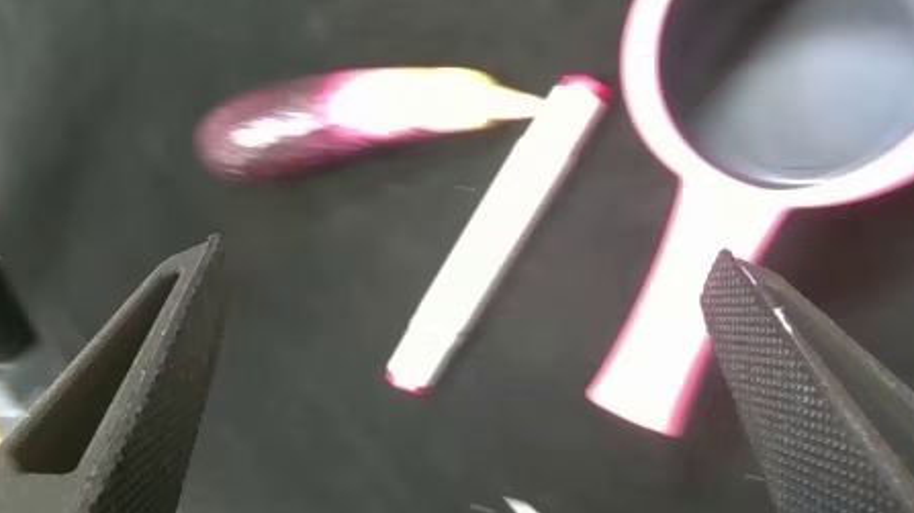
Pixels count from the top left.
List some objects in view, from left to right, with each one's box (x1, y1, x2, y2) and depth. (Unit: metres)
- purple toy eggplant: [194, 67, 540, 182], 0.292 m
- white pink stick: [386, 76, 607, 392], 0.262 m

